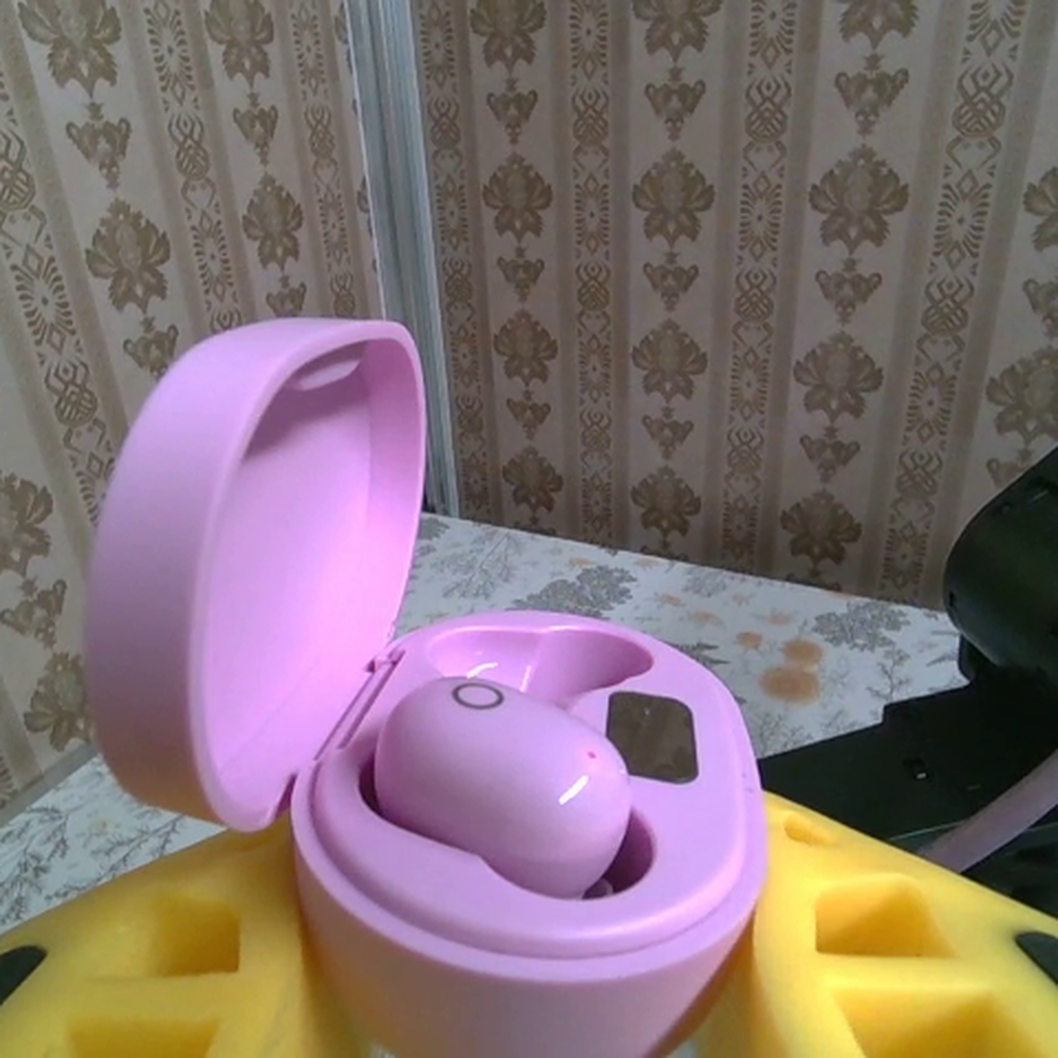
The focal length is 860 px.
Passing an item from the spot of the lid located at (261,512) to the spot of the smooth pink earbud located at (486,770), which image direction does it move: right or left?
right
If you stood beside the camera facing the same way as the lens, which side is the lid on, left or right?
left
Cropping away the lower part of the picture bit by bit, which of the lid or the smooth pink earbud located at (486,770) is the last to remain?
the lid
